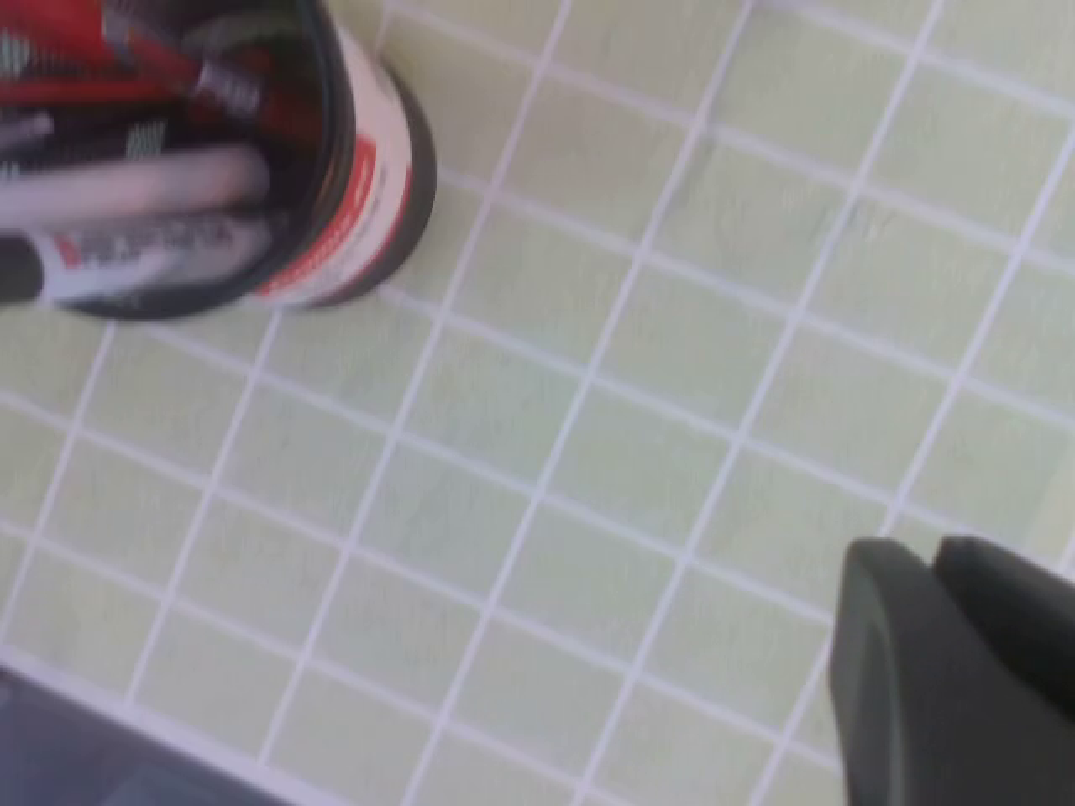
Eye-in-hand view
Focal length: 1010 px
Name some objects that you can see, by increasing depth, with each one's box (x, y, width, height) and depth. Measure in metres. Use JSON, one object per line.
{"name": "marker pen", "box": [0, 213, 274, 91], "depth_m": 0.194}
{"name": "marker pen", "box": [0, 144, 270, 86], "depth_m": 0.229}

